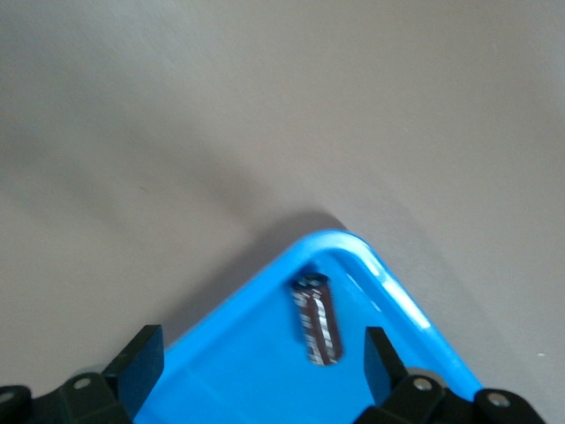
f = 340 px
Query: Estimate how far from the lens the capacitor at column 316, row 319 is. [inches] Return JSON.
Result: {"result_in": 9.4}
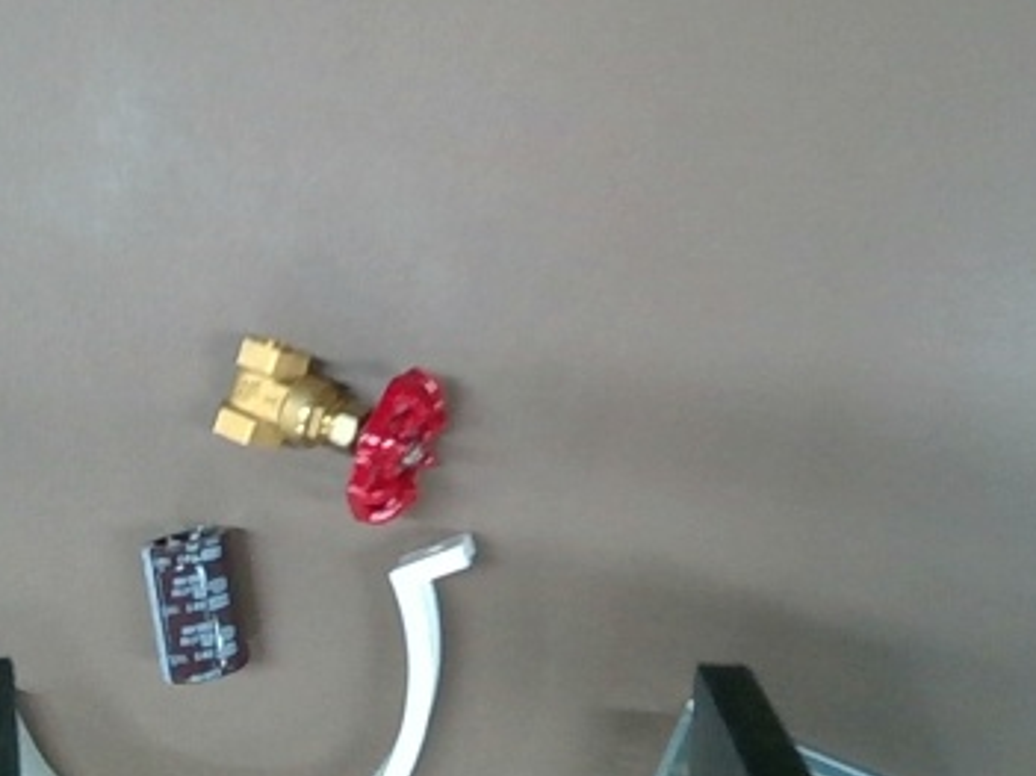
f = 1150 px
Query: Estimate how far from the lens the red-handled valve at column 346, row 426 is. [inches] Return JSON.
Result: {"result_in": 14.7}
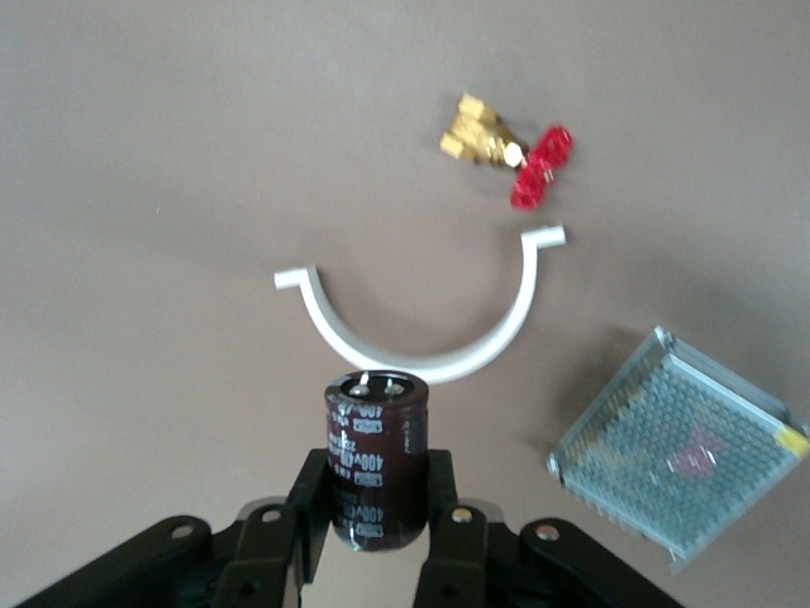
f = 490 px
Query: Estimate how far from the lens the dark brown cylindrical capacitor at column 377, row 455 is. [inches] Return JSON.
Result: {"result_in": 5.3}
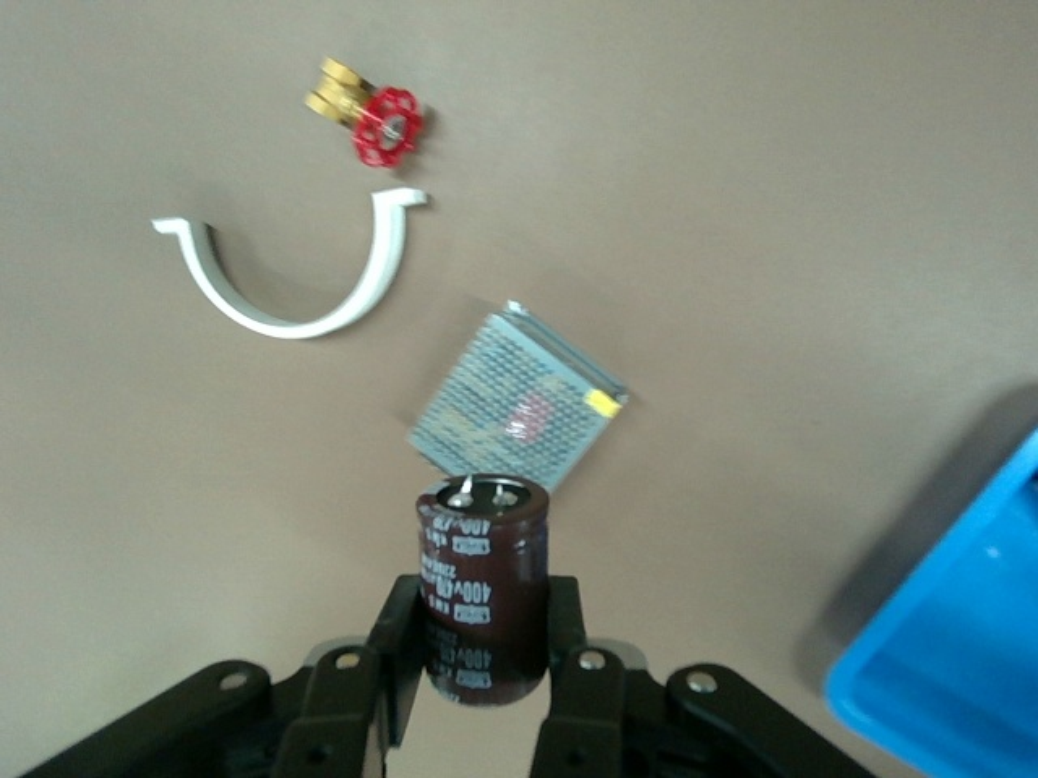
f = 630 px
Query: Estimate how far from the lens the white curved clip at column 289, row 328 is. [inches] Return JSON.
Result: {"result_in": 17.7}
